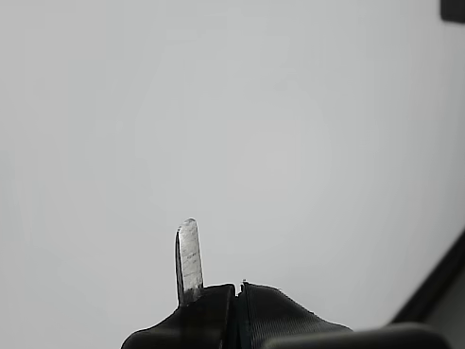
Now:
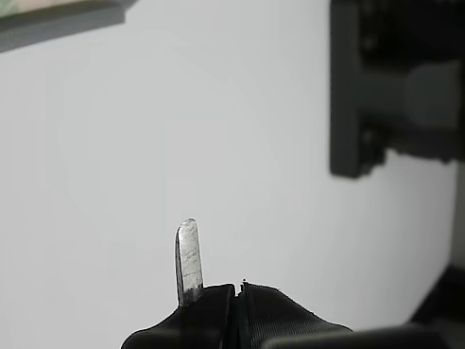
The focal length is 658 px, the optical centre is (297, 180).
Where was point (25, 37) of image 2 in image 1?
out of view
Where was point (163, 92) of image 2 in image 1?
out of view
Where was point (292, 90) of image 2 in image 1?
out of view
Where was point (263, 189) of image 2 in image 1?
[387, 20]
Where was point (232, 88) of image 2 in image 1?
out of view
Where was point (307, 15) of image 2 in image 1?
out of view
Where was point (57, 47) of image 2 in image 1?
out of view
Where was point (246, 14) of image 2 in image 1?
out of view
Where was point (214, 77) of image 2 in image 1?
out of view
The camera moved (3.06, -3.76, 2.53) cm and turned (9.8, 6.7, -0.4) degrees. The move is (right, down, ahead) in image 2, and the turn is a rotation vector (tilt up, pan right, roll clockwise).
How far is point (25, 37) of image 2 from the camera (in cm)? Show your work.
Same point in image 1: out of view, so can't triangulate
Estimated depth ≈ 17.6 cm
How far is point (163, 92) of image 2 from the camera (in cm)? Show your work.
Same point in image 1: out of view, so can't triangulate
Estimated depth ≈ 29.4 cm
